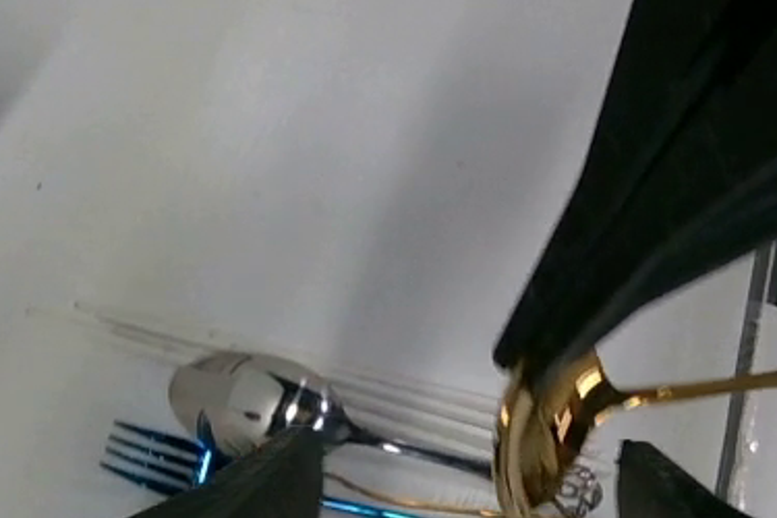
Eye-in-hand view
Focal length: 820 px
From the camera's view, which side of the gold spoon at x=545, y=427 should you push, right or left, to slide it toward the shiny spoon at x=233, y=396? Right.
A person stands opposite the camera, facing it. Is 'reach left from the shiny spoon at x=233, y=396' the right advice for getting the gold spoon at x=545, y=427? Yes.
